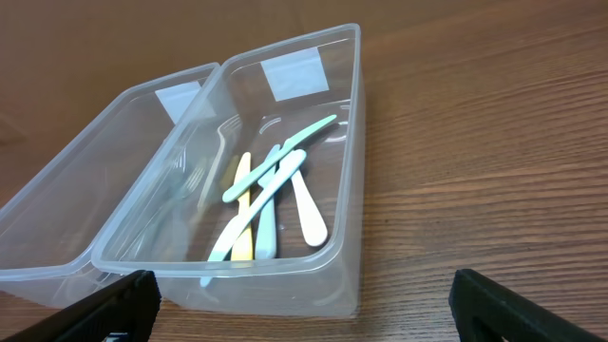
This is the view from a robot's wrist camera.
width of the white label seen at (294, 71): 0.08 m
